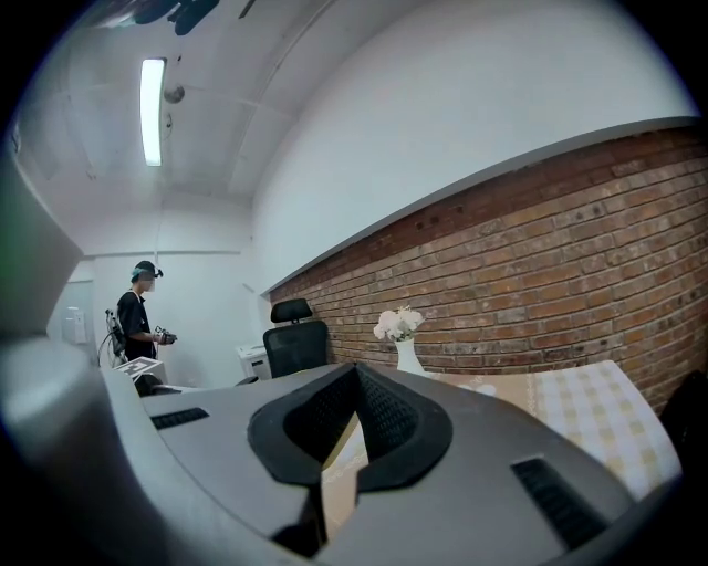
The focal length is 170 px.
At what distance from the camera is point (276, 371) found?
115.8 centimetres

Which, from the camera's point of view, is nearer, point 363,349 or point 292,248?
point 363,349

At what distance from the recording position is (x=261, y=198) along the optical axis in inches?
84.72

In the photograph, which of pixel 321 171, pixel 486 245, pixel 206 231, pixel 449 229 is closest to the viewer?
pixel 486 245

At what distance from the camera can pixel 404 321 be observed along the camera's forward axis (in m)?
0.444

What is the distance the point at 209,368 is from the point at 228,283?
49.26 inches

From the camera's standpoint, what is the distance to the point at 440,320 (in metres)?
0.709

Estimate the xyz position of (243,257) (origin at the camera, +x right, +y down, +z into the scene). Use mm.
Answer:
(-1788, -396, 2383)

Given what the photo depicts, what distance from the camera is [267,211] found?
6.358 feet

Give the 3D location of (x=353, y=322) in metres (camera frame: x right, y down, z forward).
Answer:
(-0.014, 0.277, 1.121)

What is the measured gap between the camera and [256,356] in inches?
57.88

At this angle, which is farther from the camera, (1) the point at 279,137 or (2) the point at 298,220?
(1) the point at 279,137

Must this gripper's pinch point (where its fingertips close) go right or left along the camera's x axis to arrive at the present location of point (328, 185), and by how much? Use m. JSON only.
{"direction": "left", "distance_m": 0.175}

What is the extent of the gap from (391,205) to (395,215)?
0.051 m

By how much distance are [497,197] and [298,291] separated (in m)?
1.718

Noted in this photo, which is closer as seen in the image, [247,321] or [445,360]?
[445,360]

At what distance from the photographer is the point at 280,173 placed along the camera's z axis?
1.624 m

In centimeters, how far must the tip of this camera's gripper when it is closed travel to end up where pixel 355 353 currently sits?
111.1

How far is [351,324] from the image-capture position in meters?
1.142

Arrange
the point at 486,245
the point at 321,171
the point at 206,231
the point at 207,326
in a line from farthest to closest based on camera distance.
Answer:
1. the point at 206,231
2. the point at 207,326
3. the point at 321,171
4. the point at 486,245

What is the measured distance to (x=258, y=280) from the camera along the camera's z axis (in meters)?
2.329

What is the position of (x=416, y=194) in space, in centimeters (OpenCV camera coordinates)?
(24.8, -35.7, 61.3)

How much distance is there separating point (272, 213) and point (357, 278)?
143.1cm

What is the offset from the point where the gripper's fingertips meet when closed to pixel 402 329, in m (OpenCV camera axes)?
(0.137, 0.082, 0.342)

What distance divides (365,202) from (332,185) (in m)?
0.342

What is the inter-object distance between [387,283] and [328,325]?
0.686 m

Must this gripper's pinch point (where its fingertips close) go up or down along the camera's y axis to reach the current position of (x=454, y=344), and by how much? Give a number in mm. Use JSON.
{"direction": "down", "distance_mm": 229}
